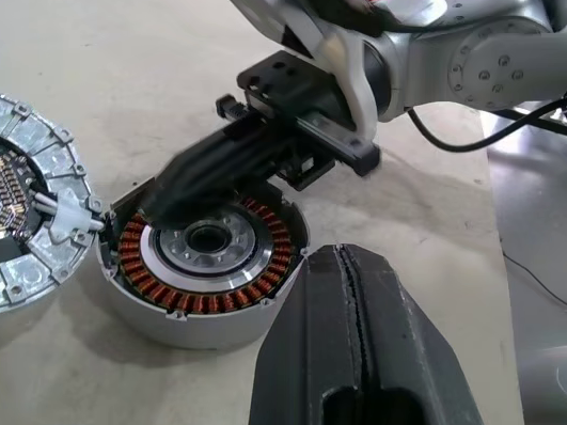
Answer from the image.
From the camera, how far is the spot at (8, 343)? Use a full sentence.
In camera coordinates, the spot at (8, 343) has a depth of 6.5 in.

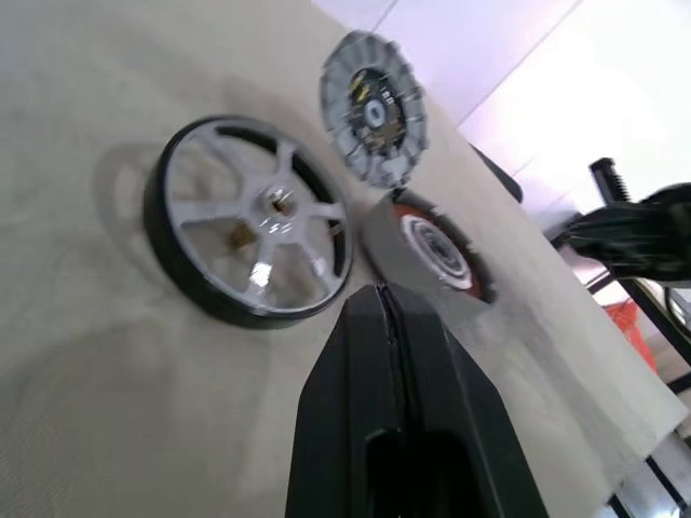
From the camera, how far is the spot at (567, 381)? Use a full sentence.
In camera coordinates, the spot at (567, 381) has a depth of 13.0 in.

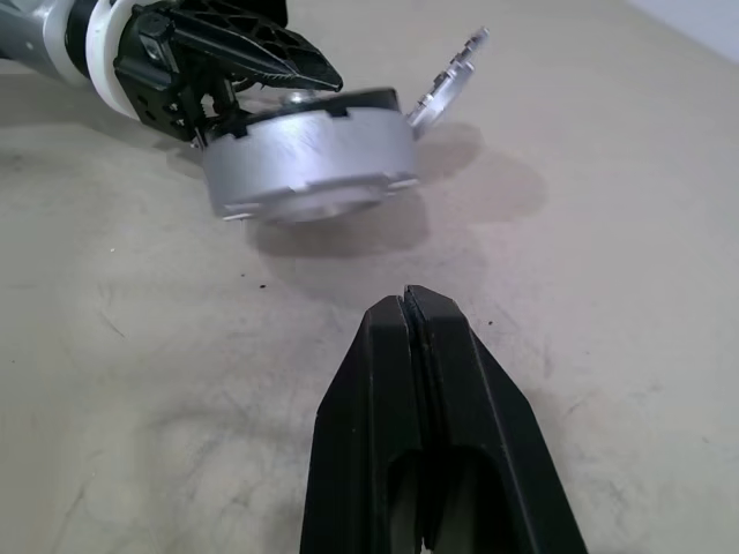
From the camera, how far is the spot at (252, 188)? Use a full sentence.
In camera coordinates, the spot at (252, 188) has a depth of 6.2 in.

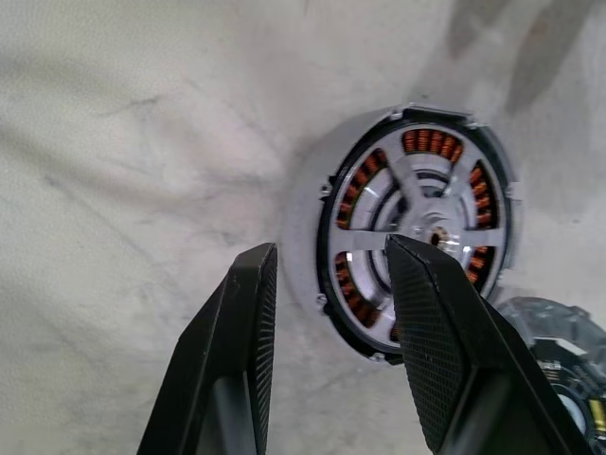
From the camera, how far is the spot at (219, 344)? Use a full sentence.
In camera coordinates, the spot at (219, 344) has a depth of 2.5 in.

